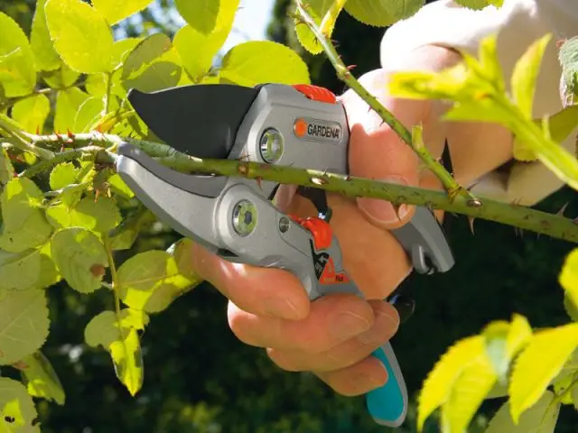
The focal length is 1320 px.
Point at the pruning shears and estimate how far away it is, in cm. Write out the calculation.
Pixel: (252, 203)
Edge pixels: (133, 89), (406, 392)
Span in the image = sqrt((406 - 133)**2 + (392 - 89)**2) = 408 px
True span ~ 19.6 cm
Distance = focal length * true span / span in the image = 1320 * 19.6 / 408 = 63.4 cm
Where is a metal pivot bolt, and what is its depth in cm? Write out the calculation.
Pixel: (244, 217)
Edge pixels: (243, 235), (245, 200)
Span in the image = sqrt((245 - 243)**2 + (235 - 200)**2) = 35 px
True span ~ 1.7 cm
Distance = focal length * true span / span in the image = 1320 * 1.7 / 35 = 64.1 cm
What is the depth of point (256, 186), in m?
0.65
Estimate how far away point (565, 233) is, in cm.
52.1
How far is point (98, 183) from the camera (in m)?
0.64
